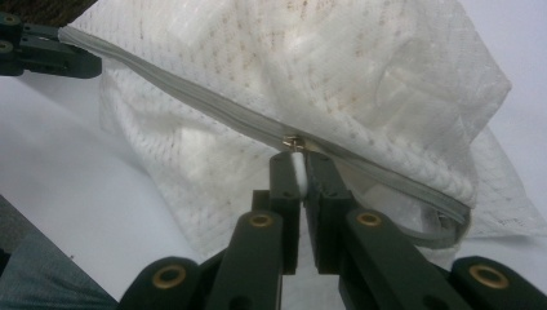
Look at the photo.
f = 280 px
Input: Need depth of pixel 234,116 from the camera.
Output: about 0.111 m
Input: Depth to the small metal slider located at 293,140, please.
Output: about 0.101 m
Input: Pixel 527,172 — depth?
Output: about 0.186 m
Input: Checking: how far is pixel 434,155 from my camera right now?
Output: about 0.088 m
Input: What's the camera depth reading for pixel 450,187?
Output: about 0.085 m
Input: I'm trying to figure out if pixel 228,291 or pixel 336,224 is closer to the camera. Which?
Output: pixel 228,291
